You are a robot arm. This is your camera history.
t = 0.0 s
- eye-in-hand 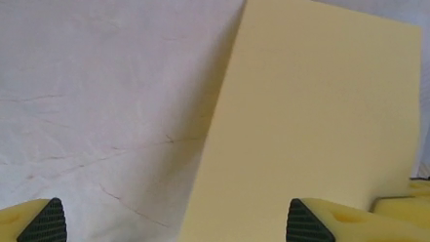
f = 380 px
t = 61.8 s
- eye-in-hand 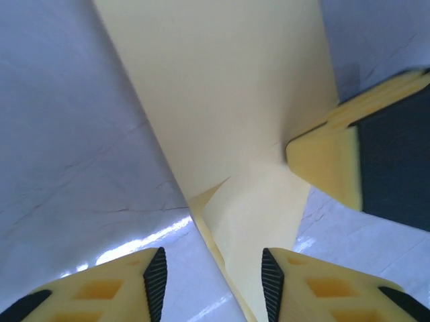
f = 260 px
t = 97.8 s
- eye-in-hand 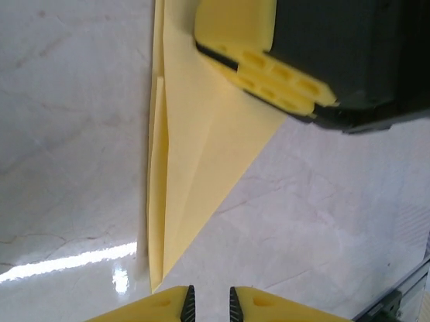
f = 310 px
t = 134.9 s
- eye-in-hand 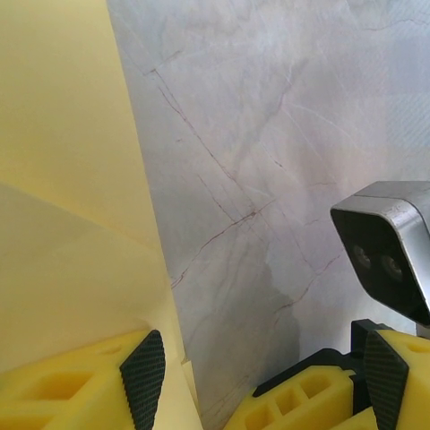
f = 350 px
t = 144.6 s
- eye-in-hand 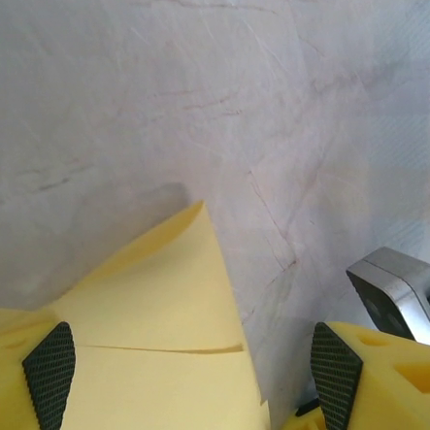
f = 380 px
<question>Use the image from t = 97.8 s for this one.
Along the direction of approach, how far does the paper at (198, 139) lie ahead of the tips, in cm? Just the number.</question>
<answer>7.7</answer>
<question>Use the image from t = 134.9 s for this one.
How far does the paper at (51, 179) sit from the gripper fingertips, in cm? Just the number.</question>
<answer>6.5</answer>
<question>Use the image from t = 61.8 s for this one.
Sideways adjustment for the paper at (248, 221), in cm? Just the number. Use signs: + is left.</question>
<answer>-1.8</answer>
